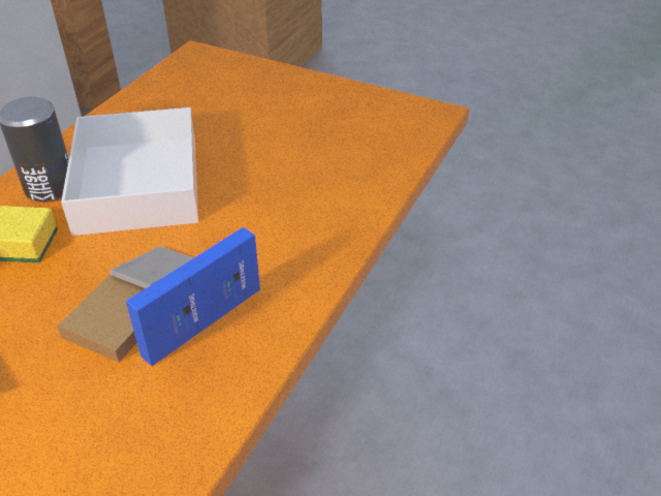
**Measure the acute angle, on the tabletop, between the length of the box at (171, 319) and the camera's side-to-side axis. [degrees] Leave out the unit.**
47

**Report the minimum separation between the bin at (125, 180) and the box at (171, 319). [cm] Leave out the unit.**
12.9

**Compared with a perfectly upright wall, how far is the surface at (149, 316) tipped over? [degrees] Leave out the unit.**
0

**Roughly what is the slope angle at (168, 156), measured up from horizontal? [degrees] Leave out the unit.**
0

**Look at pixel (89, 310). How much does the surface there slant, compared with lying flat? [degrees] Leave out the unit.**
0

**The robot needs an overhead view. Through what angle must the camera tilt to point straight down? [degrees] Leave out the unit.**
48

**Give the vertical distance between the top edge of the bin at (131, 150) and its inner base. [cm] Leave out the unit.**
4.9

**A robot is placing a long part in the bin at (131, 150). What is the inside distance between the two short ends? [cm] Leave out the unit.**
18.5

